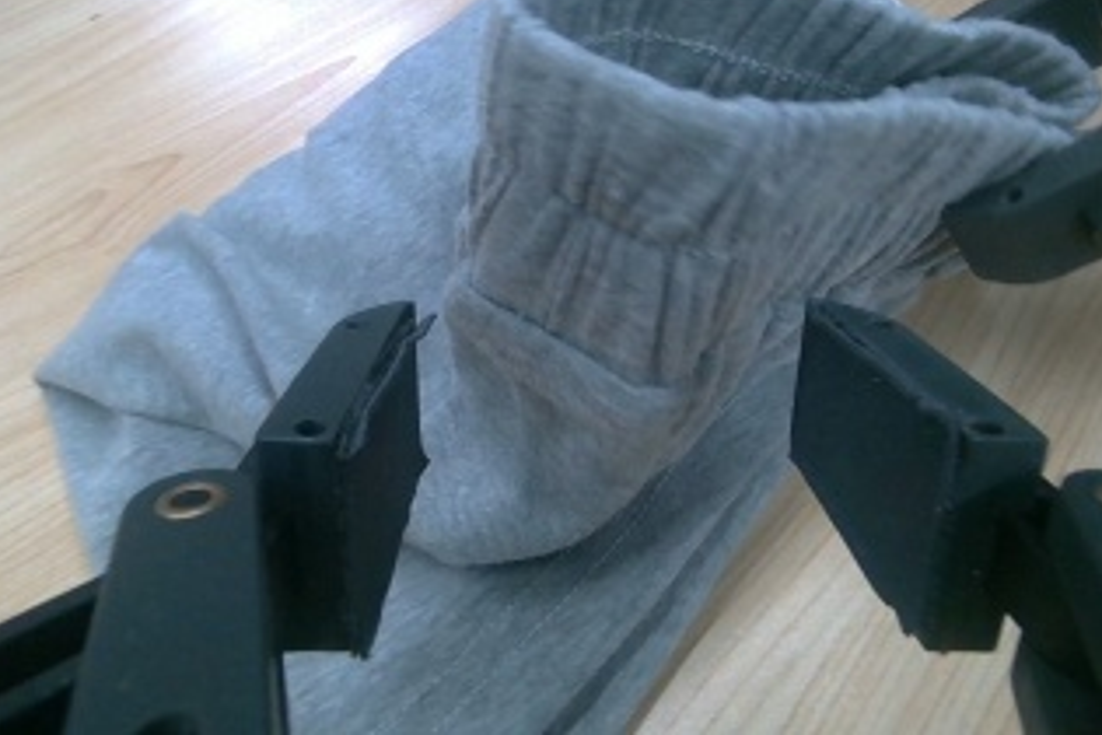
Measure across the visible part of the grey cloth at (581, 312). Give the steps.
Physical size ≈ 14.2 cm
Edges: (330, 122), (784, 467)
Apparent size = √((784 − 330)² + (467 − 122)²) = 570 px
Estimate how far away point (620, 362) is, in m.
0.12
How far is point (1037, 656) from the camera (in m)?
0.07
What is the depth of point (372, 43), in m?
0.28
